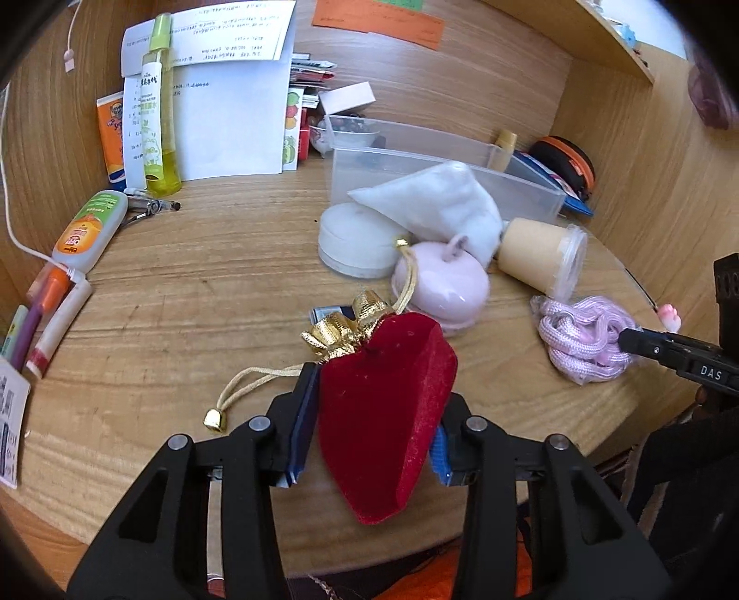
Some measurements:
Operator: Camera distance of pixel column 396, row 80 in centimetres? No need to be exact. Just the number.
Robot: 36
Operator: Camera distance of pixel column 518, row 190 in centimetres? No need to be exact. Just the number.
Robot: 24
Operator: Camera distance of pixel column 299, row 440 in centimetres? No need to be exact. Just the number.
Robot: 8
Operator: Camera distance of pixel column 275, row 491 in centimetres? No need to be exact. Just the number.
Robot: 9
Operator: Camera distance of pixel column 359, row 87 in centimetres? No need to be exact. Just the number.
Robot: 31
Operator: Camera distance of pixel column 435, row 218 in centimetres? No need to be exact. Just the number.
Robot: 16
